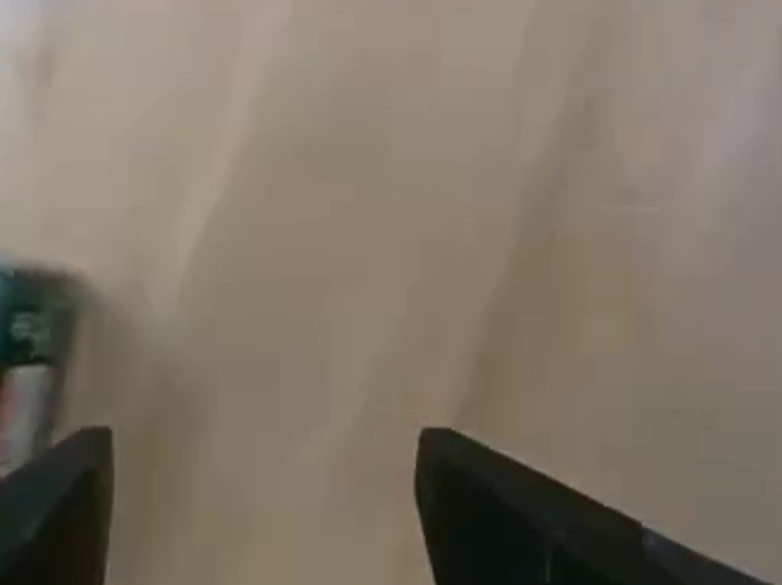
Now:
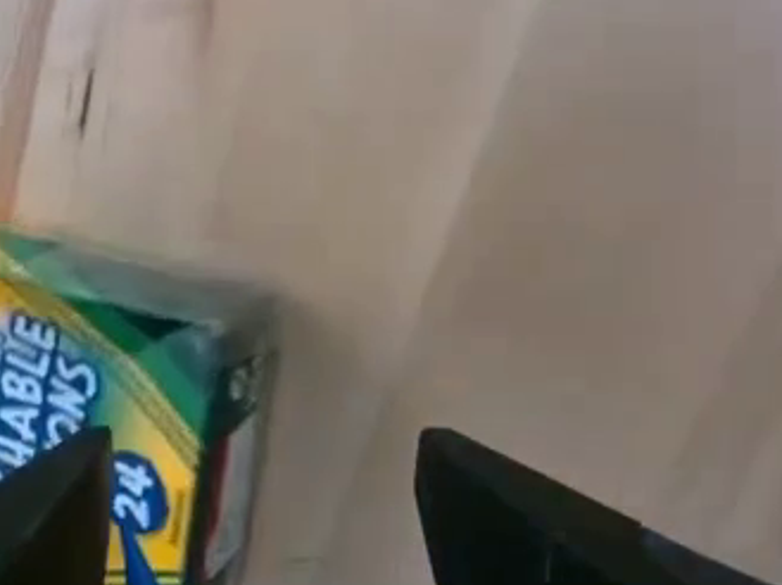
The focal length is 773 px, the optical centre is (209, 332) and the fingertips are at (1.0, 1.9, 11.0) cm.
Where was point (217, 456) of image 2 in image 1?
[4, 383]
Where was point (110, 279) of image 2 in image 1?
out of view
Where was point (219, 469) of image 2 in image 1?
[5, 393]
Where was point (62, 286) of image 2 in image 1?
out of view
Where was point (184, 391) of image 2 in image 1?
out of view
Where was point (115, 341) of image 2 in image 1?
out of view
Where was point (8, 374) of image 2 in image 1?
out of view
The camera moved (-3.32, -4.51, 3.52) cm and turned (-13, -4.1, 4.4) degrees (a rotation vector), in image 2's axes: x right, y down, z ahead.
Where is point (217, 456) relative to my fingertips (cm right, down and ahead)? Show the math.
In image 1: (4, 383)
Lens distortion: small
Without the rotation = (4, 383) rotated by (13, 4.1, -4.4) degrees = (59, 221)
Shift in y = 221 − 456 = -235 px
Pixels from centre = 221 − 332 = -111 px
Depth = (focal length × move down − pixels from centre × move ahead) / shift = (773 × (-4.51) − (-111) × 3.52) / (-235) = (-3486.23 − (-390.72)) / (-235) = -3095.51 / (-235) = 13.2 cm
Right of the camera = (x − centre x) × depth / focal length = (217 − 209) × 13.2 / 773 = 0.1 cm
Down from the camera = (y − centre y) × depth / focal length = (456 − 332) × 13.2 / 773 = 2.1 cm
From the fingertips = (right, down, depth) − fingertips = (0.1, 2.1, 13.2) − (1.0, 1.9, 11.0) = (-0.9, 0.2, 2.2) cm
Would the fingertips close on that exact spot? no
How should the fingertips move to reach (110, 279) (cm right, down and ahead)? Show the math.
In image 1: out of view, so can't triangulate
Estimated depth ≈ 13.8 cm
Right of the camera = (x − centre x) × depth / focal length = (110 − 209) × 13.8 / 773 = -1.8 cm
Down from the camera = (y − centre y) × depth / focal length = (279 − 332) × 13.8 / 773 = -0.9 cm
From the fingertips = (right, down, depth) − fingertips = (-1.8, -0.9, 13.8) − (1.0, 1.9, 11.0) = (-2.8, -2.8, 2.8) cm
Would the fingertips close on that exact spot? no
